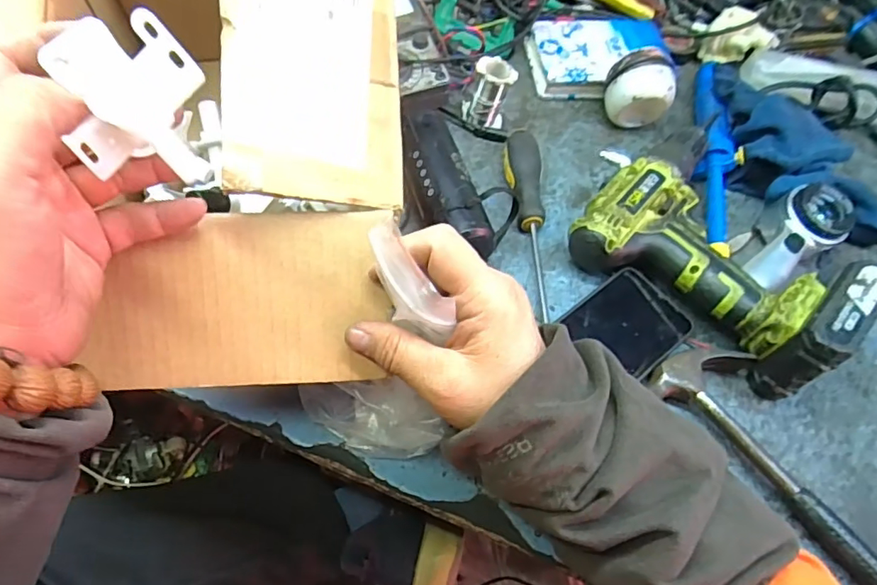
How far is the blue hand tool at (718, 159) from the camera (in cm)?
51.3
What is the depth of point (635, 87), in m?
0.509
